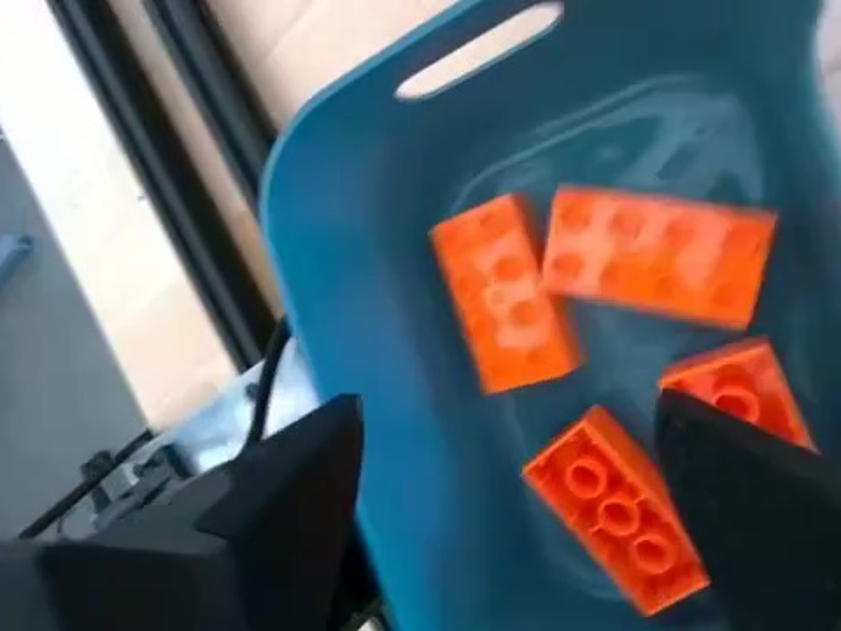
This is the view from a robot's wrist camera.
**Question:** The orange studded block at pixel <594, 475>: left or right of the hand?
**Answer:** right

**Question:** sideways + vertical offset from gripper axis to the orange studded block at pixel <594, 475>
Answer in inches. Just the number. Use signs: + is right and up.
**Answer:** 1.5, -2.5

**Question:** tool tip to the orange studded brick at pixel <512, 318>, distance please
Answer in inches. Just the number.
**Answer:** 3.5

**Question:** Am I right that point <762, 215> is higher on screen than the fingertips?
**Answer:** yes

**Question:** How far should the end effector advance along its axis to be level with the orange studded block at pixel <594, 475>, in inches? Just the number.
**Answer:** 2.8

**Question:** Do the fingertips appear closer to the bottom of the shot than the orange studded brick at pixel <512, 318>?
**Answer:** yes

